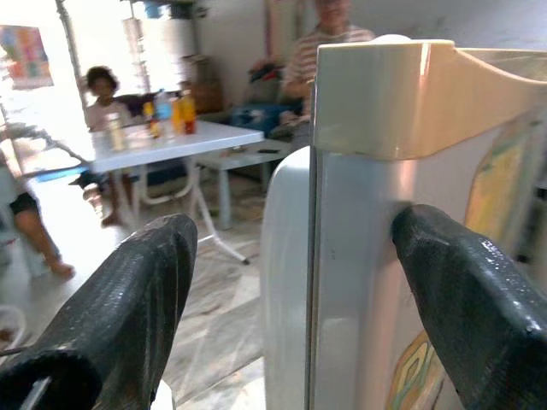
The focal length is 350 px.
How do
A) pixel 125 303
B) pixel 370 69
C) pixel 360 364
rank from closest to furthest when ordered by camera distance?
pixel 125 303 < pixel 370 69 < pixel 360 364

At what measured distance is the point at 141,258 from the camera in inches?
2.77

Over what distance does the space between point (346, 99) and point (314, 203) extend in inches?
1.38

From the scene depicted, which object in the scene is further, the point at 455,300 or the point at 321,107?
the point at 321,107

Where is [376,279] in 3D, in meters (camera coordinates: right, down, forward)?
(0.032, 0.024, 0.105)

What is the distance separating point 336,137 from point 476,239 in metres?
0.045

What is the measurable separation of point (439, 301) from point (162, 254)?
0.061 meters

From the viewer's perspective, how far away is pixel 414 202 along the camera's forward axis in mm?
101

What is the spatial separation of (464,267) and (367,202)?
36 millimetres

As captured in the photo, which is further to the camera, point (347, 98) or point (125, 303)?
point (347, 98)

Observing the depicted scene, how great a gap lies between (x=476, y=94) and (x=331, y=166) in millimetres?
51

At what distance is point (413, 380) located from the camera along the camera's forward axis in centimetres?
16.4

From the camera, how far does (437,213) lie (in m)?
0.087

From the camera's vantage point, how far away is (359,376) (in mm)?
122

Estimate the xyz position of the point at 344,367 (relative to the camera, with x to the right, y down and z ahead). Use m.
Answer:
(0.026, 0.060, 0.124)

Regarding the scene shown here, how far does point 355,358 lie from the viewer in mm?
120

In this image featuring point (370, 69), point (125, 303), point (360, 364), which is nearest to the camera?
point (125, 303)

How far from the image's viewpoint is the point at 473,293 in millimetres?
64

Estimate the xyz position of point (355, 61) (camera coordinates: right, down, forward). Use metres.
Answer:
(0.021, -0.036, 0.088)

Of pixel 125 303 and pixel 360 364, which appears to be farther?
pixel 360 364

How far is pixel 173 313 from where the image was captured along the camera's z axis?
83 mm

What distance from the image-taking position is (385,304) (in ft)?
0.358

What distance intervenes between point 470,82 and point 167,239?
9.5cm
